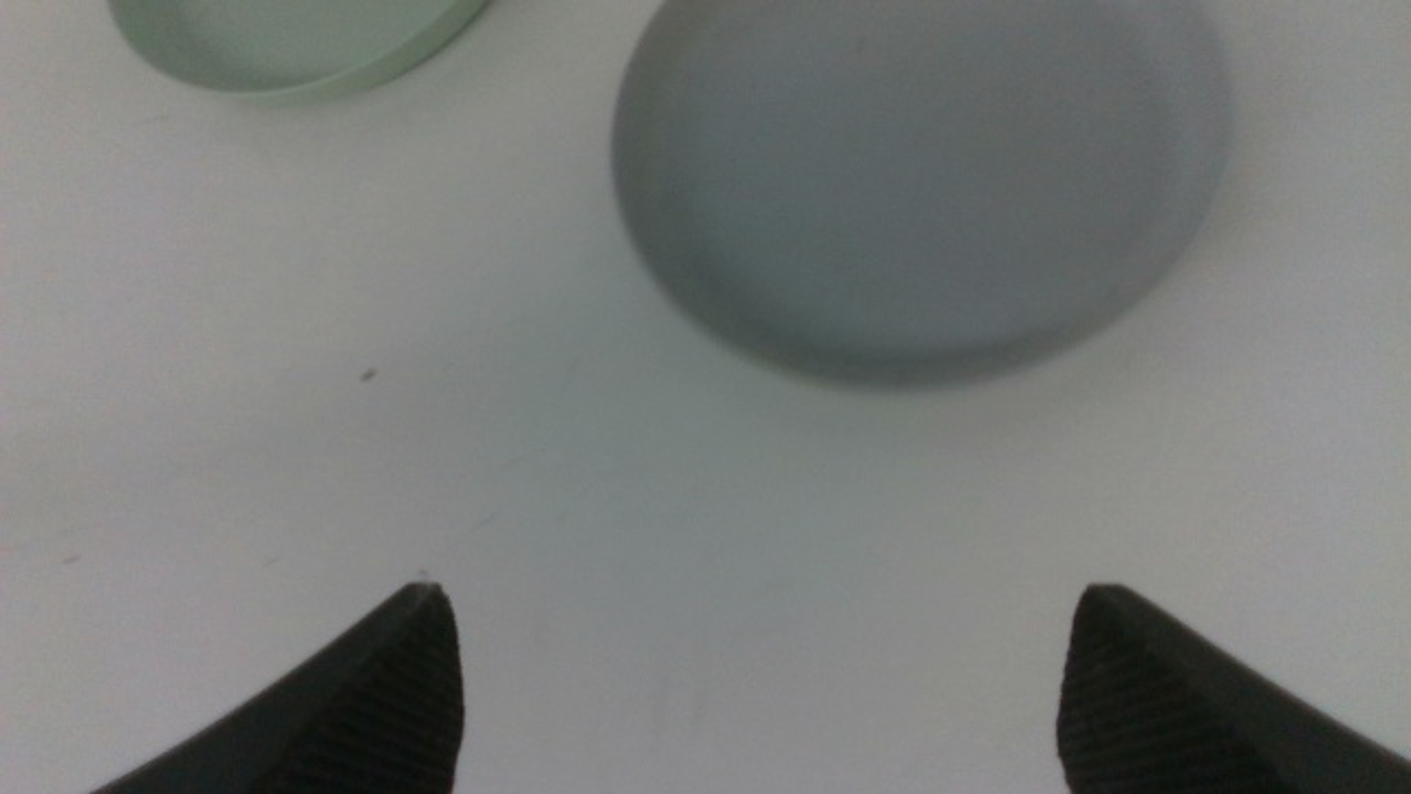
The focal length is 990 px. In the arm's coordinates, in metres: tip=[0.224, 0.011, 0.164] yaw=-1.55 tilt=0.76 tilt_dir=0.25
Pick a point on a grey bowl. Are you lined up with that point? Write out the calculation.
Grey bowl: pixel (920, 179)
Where the gripper would land if it went straight down: (858, 746)
Gap right in the picture: about 0.029 m
Gap up in the picture: about 0.167 m
Picture right, in the arm's axes = (cos(yaw), sin(yaw)) = (cos(-1.55), sin(-1.55)) = (0.021, -1.000)
Picture up, in the arm's axes = (-sin(yaw), cos(yaw)) = (1.000, 0.021)
Move = gap right * picture right + gap up * picture up = 0.029 * (0.021, -1.000) + 0.167 * (1.000, 0.021) = (0.168, -0.025) m
Goal = tip + move = (0.224, 0.011) + (0.168, -0.025) = (0.392, -0.014) m
Distance to move = sqrt(0.168^2 + (-0.025)^2) = 0.170 m
Lined up (within 0.02 m)? 0.170 >= 0.02, so no
